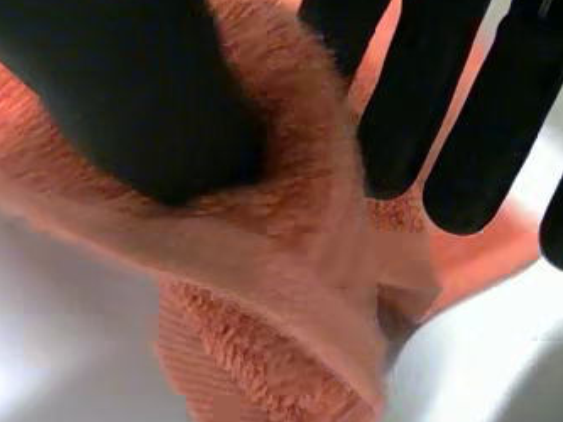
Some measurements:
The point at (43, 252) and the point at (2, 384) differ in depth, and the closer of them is the point at (2, 384).
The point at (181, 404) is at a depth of 20.1 cm.
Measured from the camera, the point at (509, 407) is 27.2 cm away.
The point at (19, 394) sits 18.2 cm from the camera.
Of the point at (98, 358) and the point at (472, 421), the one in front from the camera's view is the point at (98, 358).
